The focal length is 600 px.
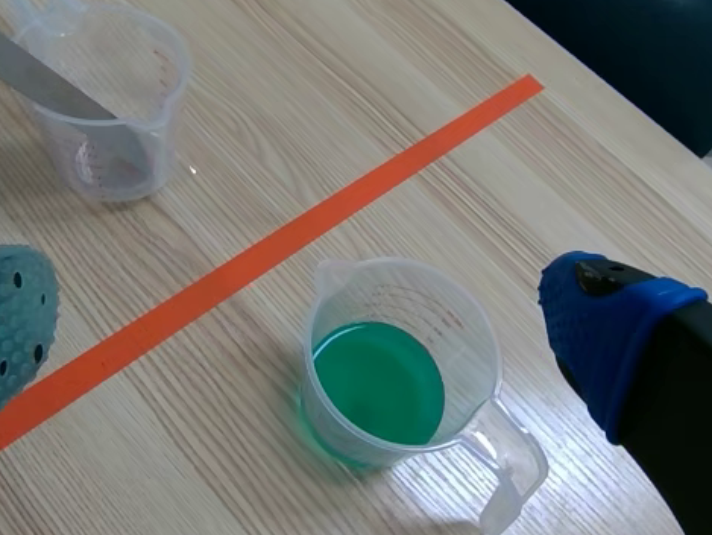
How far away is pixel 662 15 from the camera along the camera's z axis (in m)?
0.532

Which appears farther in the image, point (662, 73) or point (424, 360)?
point (662, 73)

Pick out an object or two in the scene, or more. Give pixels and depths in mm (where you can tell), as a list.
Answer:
- metal spatula (2, 47): 280 mm
- clear beaker (395, 379)

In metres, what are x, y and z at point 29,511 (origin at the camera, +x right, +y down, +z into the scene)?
(-0.155, 0.116, 0.281)

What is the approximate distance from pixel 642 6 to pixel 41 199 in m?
0.529

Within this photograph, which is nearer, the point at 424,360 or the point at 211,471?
the point at 211,471

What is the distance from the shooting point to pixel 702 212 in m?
0.484

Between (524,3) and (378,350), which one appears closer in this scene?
(378,350)

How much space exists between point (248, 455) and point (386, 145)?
24.3cm

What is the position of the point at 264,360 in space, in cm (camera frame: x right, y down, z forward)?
(-5.2, 5.3, 34.2)

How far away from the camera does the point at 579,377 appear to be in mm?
105

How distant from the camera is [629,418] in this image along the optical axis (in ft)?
0.314

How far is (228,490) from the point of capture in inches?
11.99

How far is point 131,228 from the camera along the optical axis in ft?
1.193

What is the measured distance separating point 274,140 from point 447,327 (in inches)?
7.74

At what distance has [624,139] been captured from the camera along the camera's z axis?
0.506 m

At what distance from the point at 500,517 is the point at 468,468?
0.030 meters

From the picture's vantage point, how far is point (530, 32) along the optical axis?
21.71 inches
